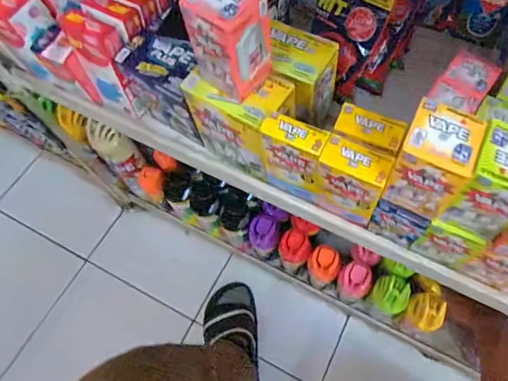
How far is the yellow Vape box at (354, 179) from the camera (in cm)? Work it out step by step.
Endpoints: (363, 144), (334, 214)
True size ≈ 7.5 cm
Apparent size = sqrt((363 - 334)^2 + (214 - 144)^2) = 76 px
Focal length ≈ 400 px
Distance from the camera = focal length * true size / apparent size = 400 * 7.5 / 76 = 39.5 cm
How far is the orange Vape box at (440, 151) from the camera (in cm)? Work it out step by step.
Endpoints: (456, 110), (416, 214)
True size ≈ 9.2 cm
Apparent size = sqrt((456 - 416)^2 + (214 - 110)^2) = 111 px
Distance from the camera = focal length * true size / apparent size = 400 * 9.2 / 111 = 33.2 cm
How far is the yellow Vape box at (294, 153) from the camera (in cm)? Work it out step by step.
Endpoints: (298, 120), (281, 190)
True size ≈ 7.3 cm
Apparent size = sqrt((298 - 281)^2 + (190 - 120)^2) = 72 px
Distance from the camera = focal length * true size / apparent size = 400 * 7.3 / 72 = 40.6 cm
